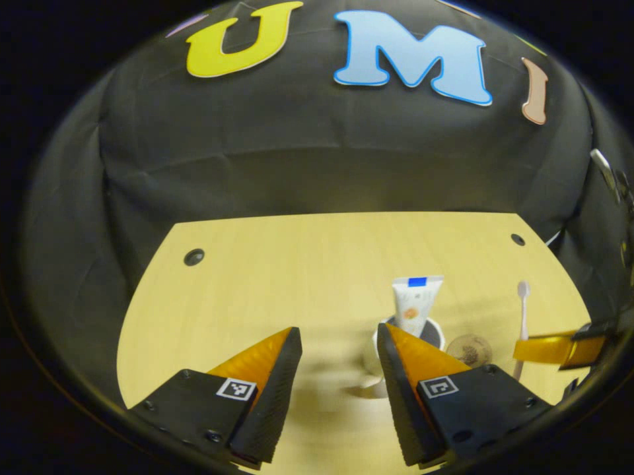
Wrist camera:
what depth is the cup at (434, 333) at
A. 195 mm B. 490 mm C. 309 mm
A
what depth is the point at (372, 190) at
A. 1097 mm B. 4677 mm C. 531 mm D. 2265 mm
C
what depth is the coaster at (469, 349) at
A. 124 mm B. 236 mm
B
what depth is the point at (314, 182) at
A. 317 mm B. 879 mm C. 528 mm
C
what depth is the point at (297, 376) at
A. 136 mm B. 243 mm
B
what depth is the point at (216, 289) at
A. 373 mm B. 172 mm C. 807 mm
A
